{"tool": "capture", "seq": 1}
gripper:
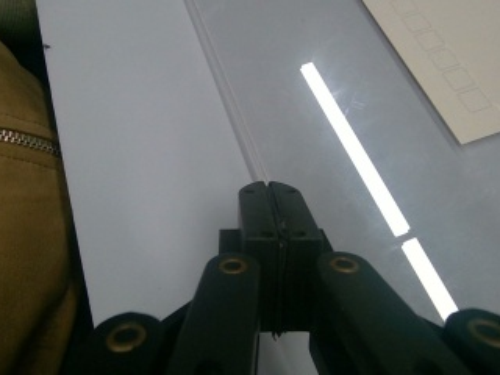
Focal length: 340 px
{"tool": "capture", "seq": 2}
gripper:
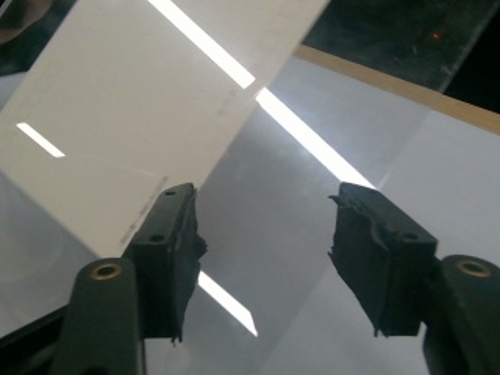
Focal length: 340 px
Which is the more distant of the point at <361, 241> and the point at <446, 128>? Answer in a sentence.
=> The point at <446, 128>, it's more distant.
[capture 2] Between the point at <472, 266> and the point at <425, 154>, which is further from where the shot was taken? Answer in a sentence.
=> The point at <425, 154> is more distant.
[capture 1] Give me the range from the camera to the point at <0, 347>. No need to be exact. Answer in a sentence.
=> The point at <0, 347> sits about 15 centimetres away.
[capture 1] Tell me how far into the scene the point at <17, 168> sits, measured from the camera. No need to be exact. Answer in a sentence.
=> Its depth is about 16 centimetres.
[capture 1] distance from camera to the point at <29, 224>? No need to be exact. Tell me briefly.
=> About 16 centimetres from the camera.
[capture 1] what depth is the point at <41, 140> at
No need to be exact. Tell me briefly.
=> Roughly 17 centimetres from the viewpoint.
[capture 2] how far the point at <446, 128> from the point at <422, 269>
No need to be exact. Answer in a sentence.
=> They're about 37 centimetres apart.
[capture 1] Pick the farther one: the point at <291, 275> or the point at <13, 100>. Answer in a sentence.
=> The point at <13, 100> is the farther one.
